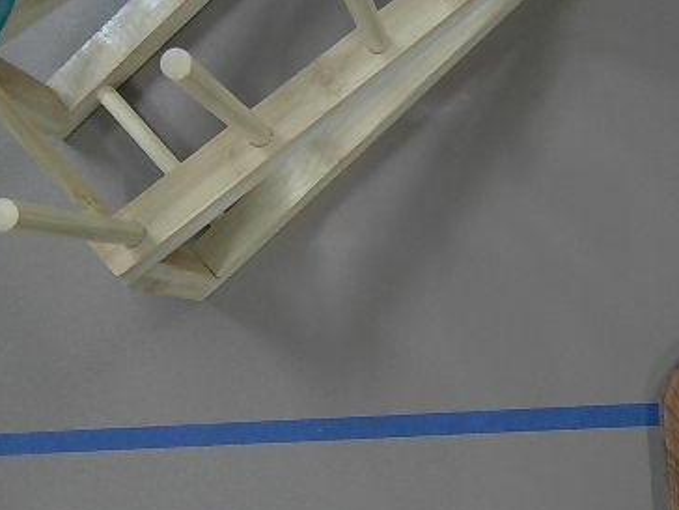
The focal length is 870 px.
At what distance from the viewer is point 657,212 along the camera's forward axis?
1.231ft

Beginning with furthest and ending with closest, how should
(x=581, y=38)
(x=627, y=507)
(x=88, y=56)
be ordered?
(x=88, y=56) > (x=581, y=38) > (x=627, y=507)

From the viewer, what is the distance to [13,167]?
0.44 m

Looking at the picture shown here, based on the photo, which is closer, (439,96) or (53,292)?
(439,96)

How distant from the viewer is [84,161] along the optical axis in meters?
0.43

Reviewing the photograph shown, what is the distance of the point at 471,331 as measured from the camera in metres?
0.39

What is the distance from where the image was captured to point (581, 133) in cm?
38.6

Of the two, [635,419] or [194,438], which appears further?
[194,438]

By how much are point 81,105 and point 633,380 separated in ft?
0.93

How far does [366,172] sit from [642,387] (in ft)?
0.52

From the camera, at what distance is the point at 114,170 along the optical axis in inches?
16.97

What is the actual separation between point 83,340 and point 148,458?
6.4 cm

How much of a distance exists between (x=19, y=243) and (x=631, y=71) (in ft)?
0.98

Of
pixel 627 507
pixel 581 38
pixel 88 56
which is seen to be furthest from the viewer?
pixel 88 56

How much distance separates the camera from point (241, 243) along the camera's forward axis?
0.40 m

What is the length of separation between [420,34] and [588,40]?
0.315 ft

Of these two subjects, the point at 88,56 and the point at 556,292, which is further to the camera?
the point at 88,56

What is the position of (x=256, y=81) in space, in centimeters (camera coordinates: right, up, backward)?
(-3.8, 8.1, -42.2)

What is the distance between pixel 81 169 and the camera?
43.4cm

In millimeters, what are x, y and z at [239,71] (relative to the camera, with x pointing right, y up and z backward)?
(-46, 86, -424)

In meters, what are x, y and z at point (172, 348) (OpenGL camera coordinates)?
(-0.077, -0.044, -0.414)

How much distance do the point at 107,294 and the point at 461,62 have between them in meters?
0.20

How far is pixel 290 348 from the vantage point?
403 millimetres
